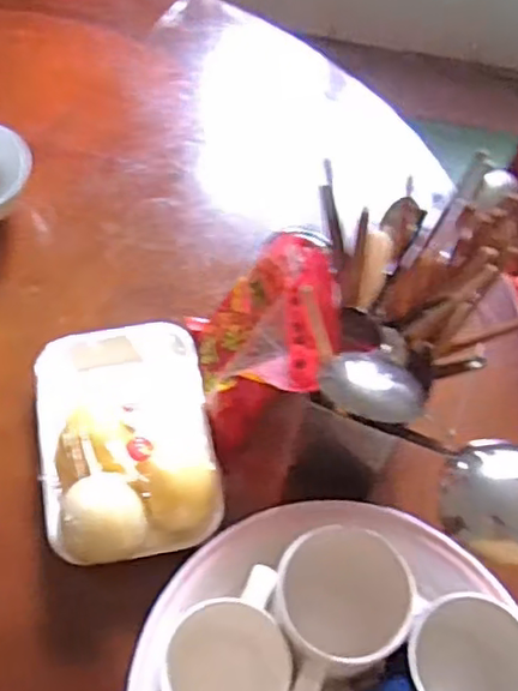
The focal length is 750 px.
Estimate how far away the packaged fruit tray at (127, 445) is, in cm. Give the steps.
Opposite edges: (132, 324), (130, 561)
True size ≈ 18.7 cm
Apparent size = √((132 - 130)² + (561 - 324)²) = 237 px
Depth = focal length × true size / apparent size = 750 × 18.7 / 237 = 59.2 cm
